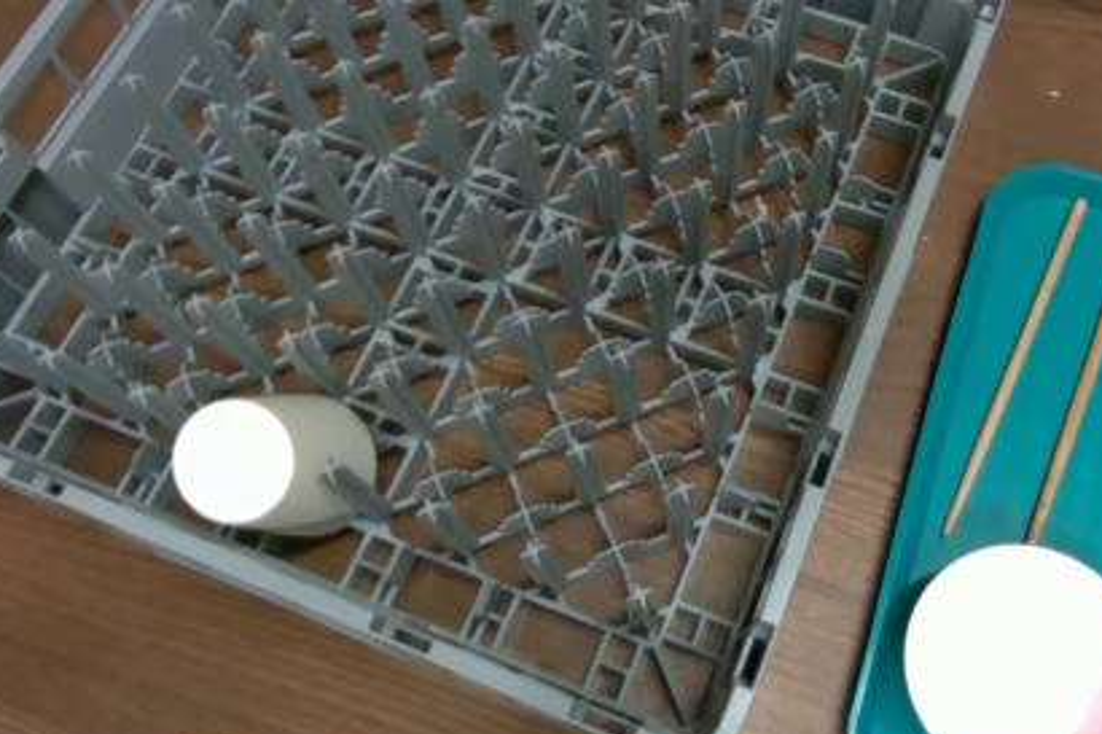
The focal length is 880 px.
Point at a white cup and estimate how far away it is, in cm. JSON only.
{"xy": [259, 444], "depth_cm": 39.1}
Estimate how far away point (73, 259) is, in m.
0.520
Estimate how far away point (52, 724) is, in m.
0.463
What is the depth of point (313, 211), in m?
0.534
